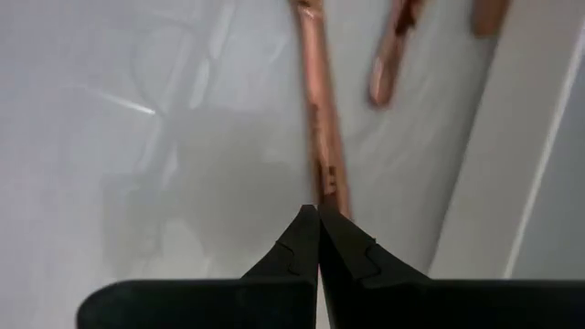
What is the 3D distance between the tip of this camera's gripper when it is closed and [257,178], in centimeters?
3.5

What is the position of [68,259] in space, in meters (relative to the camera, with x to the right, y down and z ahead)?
(-0.088, 0.036, 0.113)

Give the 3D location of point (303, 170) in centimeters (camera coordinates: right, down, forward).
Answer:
(0.4, 0.1, 13.2)

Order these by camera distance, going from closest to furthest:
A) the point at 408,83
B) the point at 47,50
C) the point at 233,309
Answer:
the point at 233,309, the point at 47,50, the point at 408,83

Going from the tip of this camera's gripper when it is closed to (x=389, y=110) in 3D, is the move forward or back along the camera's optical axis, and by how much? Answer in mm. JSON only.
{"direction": "forward", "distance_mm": 29}

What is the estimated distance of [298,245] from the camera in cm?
7.2

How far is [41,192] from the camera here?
109mm

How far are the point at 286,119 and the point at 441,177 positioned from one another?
0.271 feet

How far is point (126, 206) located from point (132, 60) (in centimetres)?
5.7

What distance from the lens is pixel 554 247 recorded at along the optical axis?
0.534ft

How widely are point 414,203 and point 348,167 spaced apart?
0.129 ft

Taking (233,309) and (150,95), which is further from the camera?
(150,95)

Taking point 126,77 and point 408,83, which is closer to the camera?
point 126,77

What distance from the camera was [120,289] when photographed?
3.4cm

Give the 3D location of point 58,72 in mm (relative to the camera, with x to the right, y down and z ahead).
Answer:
(-87, -35, 108)

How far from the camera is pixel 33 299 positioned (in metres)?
0.112

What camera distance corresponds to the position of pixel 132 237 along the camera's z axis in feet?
0.387

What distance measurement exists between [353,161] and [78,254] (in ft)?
0.392

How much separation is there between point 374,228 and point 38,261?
139 millimetres

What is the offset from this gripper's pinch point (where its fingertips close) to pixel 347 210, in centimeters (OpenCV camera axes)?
(1.4, 0.1, 2.6)

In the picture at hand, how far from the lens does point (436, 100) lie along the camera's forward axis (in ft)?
0.471

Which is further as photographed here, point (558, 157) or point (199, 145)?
point (558, 157)

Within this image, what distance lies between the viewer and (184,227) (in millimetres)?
122

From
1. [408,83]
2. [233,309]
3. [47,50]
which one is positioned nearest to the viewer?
[233,309]

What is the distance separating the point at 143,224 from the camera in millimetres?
119

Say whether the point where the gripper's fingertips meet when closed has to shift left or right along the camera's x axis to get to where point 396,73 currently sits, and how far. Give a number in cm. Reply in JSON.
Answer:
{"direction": "right", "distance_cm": 3.7}

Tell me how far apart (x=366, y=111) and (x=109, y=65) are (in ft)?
0.352
